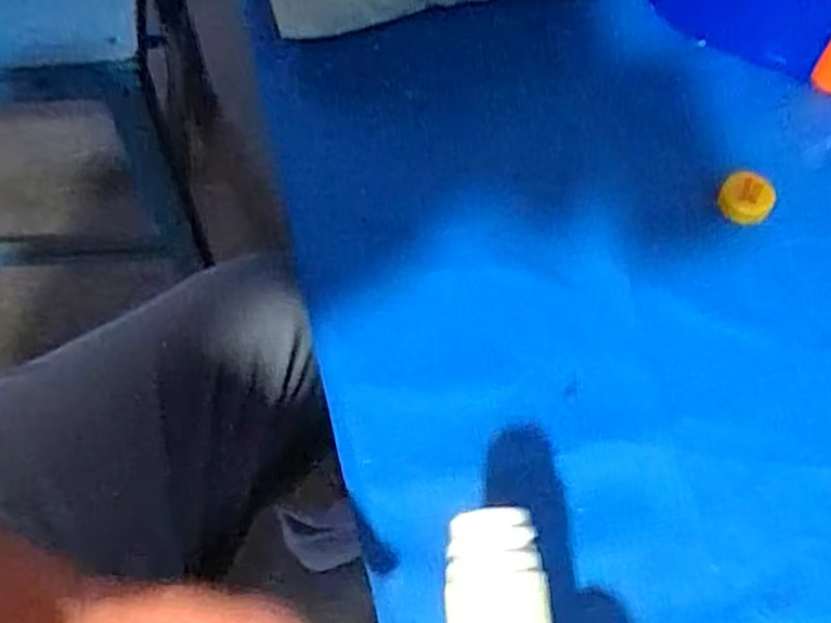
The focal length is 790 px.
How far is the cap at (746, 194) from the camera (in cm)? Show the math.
Opposite edges: (716, 197), (776, 197)
Physical size ≈ 3.3 cm
Apparent size = 776 - 716 = 60 px
Distance = focal length · physical size / apparent size = 790 · 3.3 / 60 = 43.5 cm
